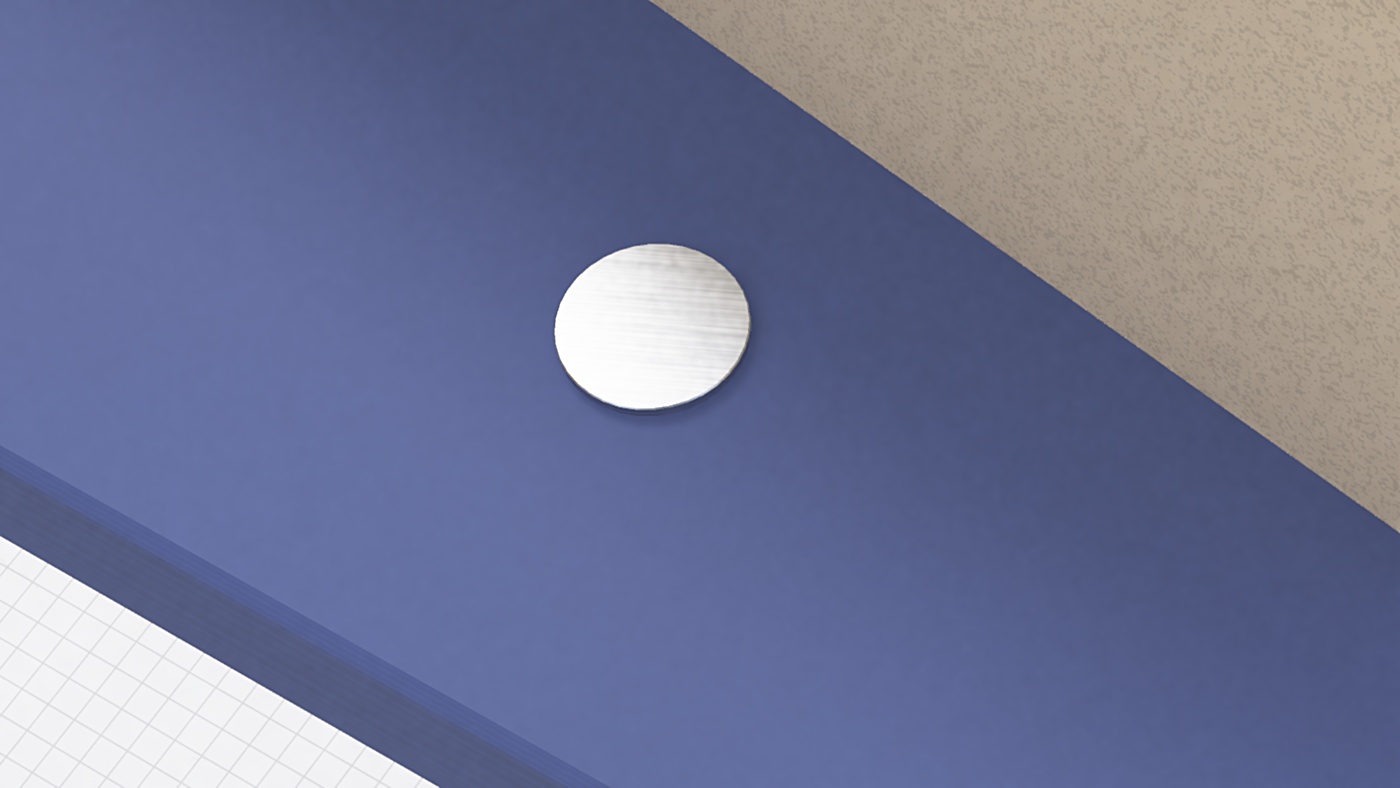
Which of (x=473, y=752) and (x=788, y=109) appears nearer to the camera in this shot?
(x=473, y=752)

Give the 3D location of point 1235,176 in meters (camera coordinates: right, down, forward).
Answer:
(0.062, -0.025, 0.434)

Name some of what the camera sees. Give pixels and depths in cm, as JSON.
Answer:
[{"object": "coin", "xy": [652, 329], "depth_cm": 48.9}]

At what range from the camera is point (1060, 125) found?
457 millimetres

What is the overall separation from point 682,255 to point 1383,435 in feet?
0.322

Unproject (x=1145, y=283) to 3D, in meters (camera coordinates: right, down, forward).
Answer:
(0.056, -0.014, 0.469)

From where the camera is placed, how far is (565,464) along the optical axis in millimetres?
482

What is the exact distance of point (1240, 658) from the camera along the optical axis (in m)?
0.458

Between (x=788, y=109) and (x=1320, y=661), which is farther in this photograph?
(x=788, y=109)

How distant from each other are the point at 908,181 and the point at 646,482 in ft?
0.185

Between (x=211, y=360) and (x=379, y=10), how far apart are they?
2.37 inches

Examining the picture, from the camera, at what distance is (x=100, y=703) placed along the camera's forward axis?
148.9 cm

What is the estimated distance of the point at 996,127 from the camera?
0.470 metres

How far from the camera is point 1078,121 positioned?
453 millimetres

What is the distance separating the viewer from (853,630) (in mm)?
465

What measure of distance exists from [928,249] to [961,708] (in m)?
0.068

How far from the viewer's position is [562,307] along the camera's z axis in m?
0.492

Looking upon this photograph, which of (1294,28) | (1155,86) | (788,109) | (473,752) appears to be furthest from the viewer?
(788,109)
